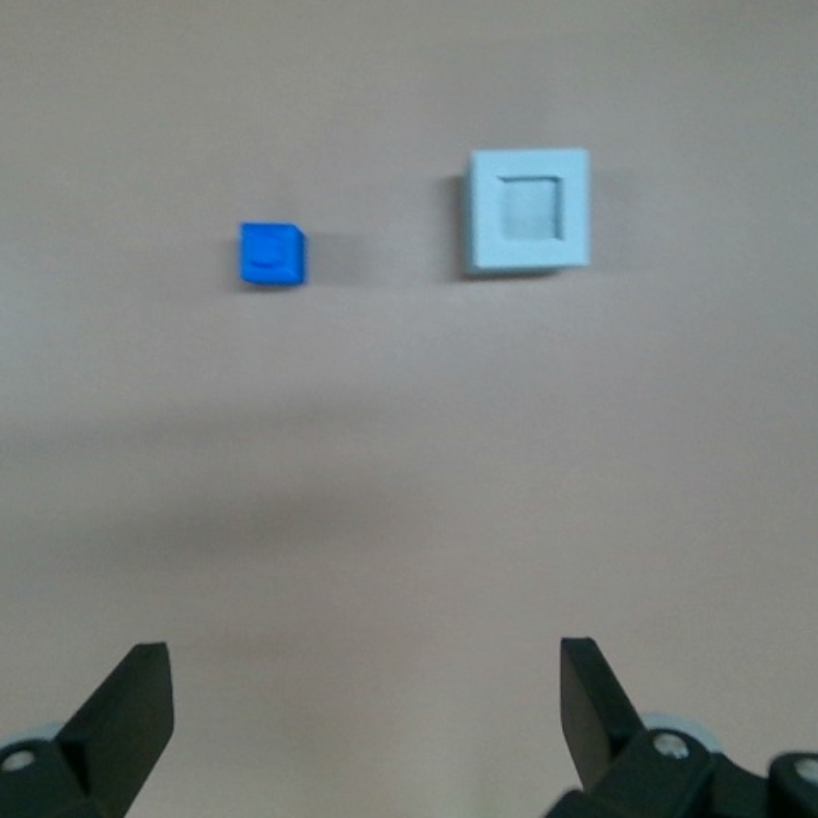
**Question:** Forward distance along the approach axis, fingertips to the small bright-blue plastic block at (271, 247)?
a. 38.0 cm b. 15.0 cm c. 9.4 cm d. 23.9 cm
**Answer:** a

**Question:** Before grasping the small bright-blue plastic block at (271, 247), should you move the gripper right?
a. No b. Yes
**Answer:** a

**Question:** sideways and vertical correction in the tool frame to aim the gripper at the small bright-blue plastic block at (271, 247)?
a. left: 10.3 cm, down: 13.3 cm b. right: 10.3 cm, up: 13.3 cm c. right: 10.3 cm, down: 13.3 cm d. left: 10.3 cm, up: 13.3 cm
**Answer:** d

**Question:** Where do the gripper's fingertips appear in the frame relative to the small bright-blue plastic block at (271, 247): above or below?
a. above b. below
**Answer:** b

